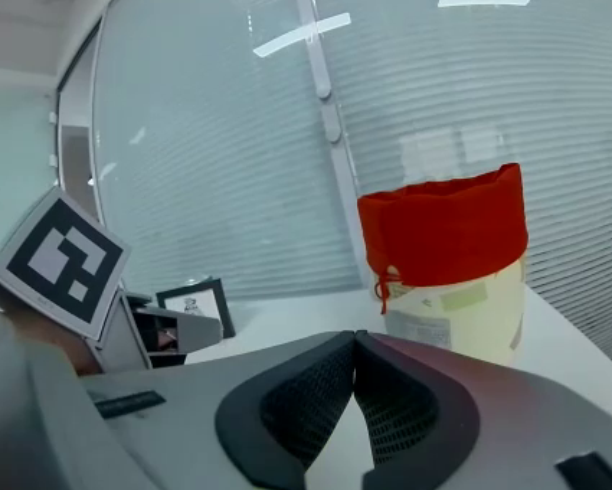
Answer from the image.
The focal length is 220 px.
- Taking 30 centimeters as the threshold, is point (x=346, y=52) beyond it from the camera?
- yep
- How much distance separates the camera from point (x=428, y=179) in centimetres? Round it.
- 38 centimeters
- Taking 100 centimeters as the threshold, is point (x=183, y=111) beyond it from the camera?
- nope
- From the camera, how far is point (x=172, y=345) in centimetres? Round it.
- 15 centimeters
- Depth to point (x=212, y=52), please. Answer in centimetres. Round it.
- 47 centimeters
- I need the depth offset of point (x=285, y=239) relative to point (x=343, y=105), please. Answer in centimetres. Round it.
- 14 centimeters
